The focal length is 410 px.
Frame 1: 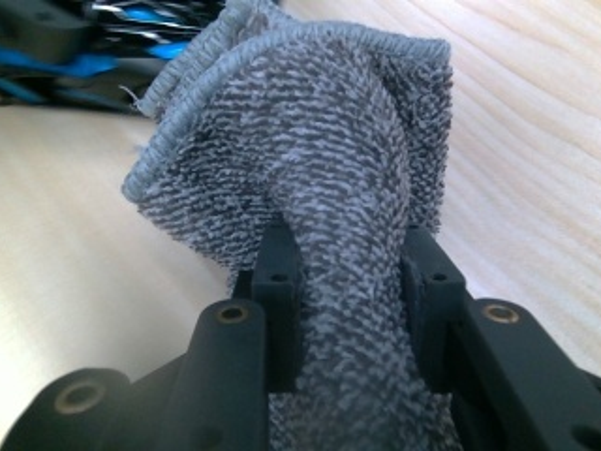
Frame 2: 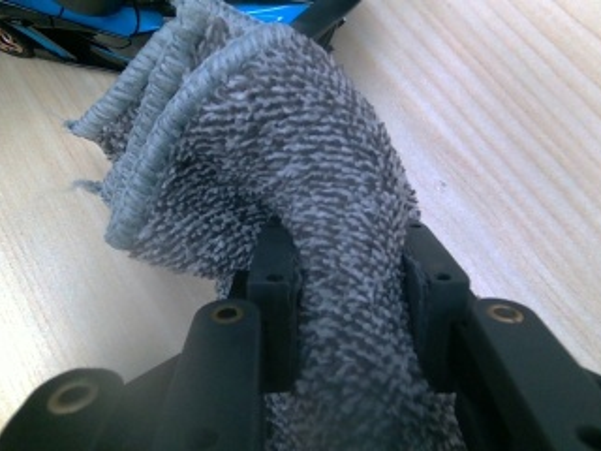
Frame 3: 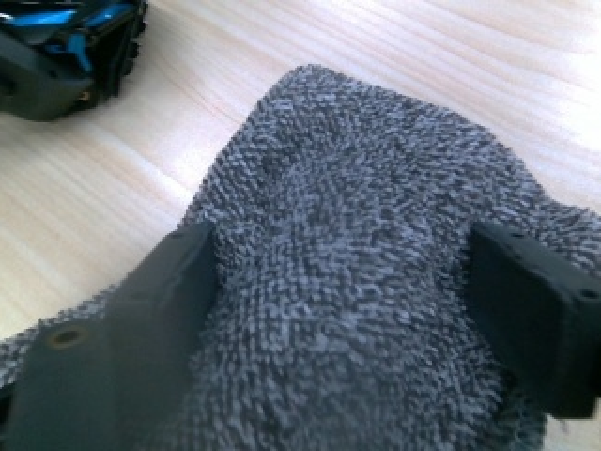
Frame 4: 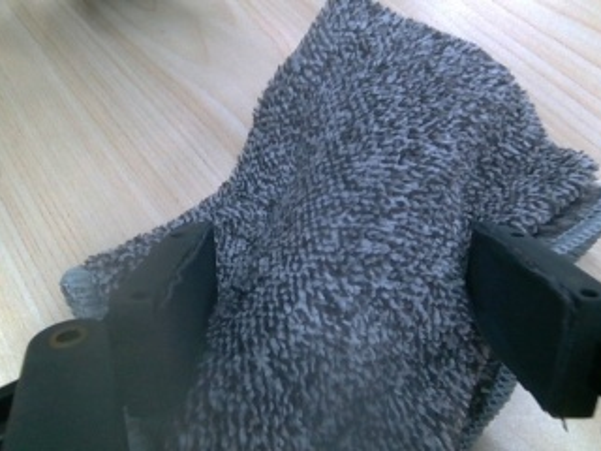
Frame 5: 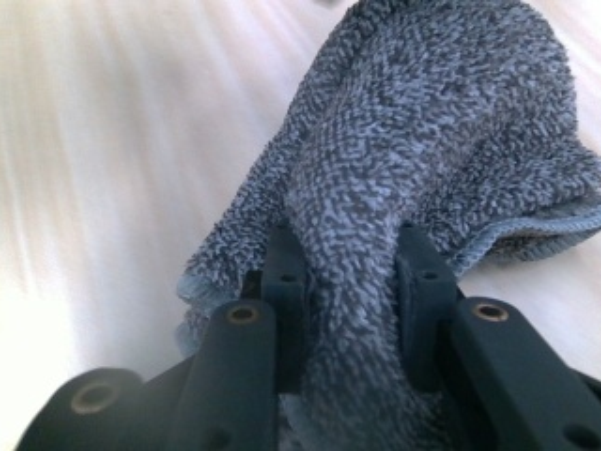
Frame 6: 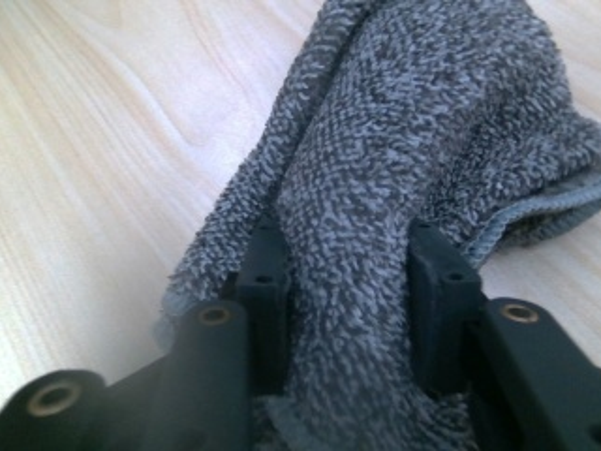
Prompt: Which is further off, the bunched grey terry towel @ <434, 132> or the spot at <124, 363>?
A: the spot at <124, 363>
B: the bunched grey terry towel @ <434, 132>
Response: A

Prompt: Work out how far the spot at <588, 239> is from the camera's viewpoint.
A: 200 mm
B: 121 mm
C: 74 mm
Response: B

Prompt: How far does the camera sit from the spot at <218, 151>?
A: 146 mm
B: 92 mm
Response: A

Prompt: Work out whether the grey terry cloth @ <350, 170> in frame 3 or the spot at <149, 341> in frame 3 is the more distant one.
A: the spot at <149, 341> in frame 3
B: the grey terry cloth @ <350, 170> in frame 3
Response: B

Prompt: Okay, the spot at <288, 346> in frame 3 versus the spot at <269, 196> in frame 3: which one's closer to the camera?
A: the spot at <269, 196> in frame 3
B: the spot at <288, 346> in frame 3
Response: B

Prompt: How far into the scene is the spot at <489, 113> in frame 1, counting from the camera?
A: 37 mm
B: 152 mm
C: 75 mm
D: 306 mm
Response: B

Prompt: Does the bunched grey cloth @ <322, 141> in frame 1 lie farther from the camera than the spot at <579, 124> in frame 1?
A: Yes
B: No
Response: B

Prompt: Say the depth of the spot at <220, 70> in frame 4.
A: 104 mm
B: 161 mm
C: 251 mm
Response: B

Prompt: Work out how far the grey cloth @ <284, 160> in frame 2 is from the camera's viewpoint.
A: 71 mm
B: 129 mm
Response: A

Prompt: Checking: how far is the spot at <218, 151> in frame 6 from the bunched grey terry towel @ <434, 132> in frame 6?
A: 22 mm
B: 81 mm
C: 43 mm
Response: B

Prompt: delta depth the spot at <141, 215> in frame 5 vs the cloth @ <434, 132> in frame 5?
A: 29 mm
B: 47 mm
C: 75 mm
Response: C

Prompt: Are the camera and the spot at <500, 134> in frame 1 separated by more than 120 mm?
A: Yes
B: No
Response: A

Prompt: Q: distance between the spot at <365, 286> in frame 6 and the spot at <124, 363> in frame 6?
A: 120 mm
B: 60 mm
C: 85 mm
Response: C

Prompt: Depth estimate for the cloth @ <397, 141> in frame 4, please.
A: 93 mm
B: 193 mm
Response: A

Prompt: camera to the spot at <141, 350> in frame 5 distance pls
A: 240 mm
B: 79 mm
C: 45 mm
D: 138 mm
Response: D

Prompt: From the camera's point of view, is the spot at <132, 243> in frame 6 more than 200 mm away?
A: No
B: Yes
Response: A

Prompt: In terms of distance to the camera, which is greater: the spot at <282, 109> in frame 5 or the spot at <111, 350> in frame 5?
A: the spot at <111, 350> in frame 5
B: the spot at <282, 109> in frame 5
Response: B

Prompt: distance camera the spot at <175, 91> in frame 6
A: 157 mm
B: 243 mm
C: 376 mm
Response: A

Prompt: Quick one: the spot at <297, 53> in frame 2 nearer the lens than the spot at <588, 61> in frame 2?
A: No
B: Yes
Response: B

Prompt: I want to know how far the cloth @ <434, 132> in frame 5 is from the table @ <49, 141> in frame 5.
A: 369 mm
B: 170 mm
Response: B

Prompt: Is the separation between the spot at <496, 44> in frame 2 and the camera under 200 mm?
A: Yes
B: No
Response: A

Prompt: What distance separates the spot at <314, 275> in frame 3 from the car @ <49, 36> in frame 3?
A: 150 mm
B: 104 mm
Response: B

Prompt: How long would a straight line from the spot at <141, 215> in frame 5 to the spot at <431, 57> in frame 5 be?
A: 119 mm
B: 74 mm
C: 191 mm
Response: A

